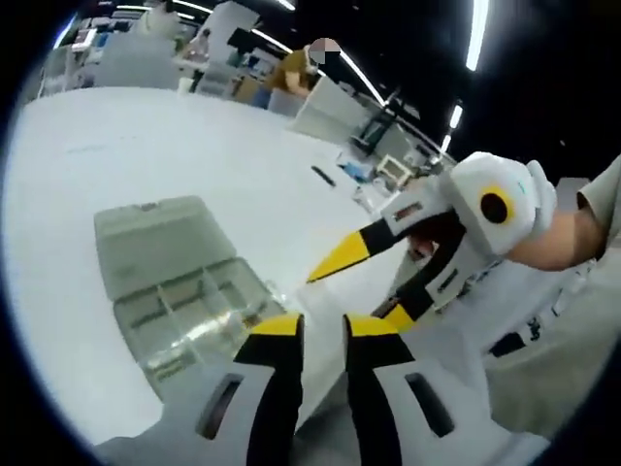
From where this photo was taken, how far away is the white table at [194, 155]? approximately 39.2 cm
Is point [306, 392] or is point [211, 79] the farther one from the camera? point [211, 79]
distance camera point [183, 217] approximately 24.7 cm
